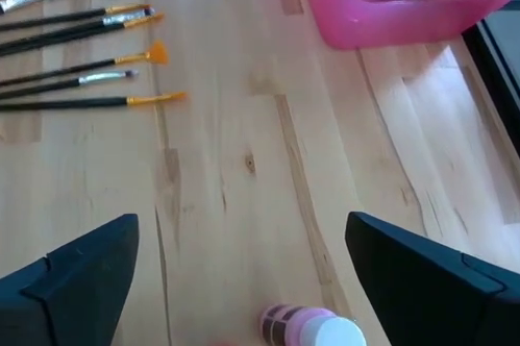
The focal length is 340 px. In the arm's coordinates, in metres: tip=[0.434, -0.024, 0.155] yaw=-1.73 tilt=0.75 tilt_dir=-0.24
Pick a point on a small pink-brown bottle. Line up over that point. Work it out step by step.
Small pink-brown bottle: at (310, 331)
Where the gripper would land: (215, 277)
Gap right in the picture ~ 0.042 m
Gap up in the picture ~ -0.034 m
Picture right, in the arm's axes = (cos(yaw), sin(yaw)) = (cos(-1.73), sin(-1.73)) = (-0.159, -0.987)
Picture up, in the arm's axes = (-sin(yaw), cos(yaw)) = (0.987, -0.159)
Move = gap right * picture right + gap up * picture up = 0.042 * (-0.159, -0.987) + (-0.034) * (0.987, -0.159) = (-0.040, -0.036) m
Target = tip + move = (0.434, -0.024) + (-0.040, -0.036) = (0.394, -0.060) m
Length of the move = sqrt((-0.040)**2 + (-0.036)**2) = 0.054 m
Lined up before the move (within 0.02 m)? 0.054 >= 0.02, so no
